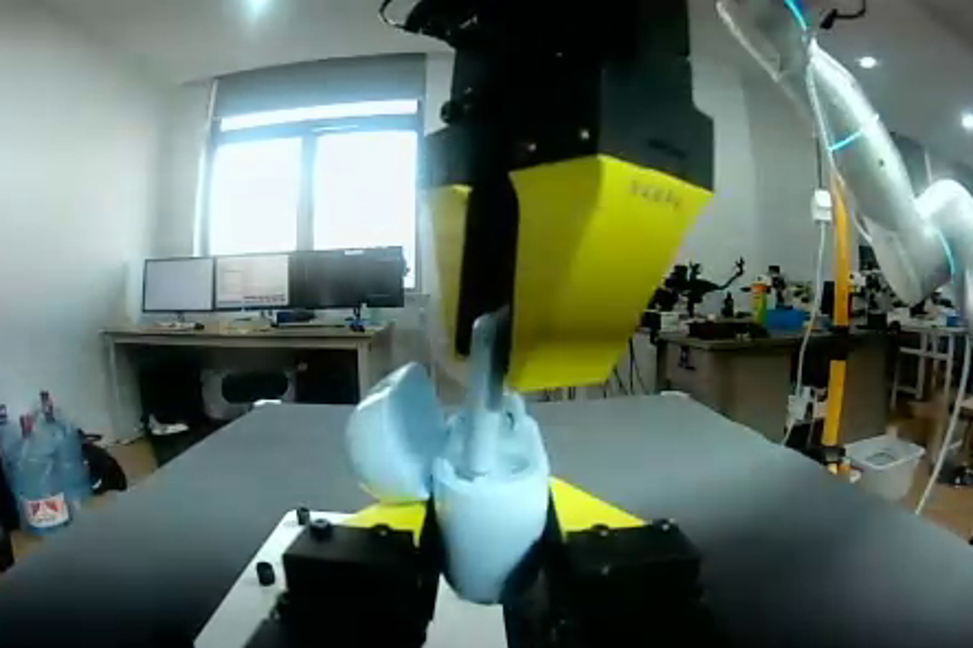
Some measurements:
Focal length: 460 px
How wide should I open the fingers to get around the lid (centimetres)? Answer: I'd say 2.0 cm.
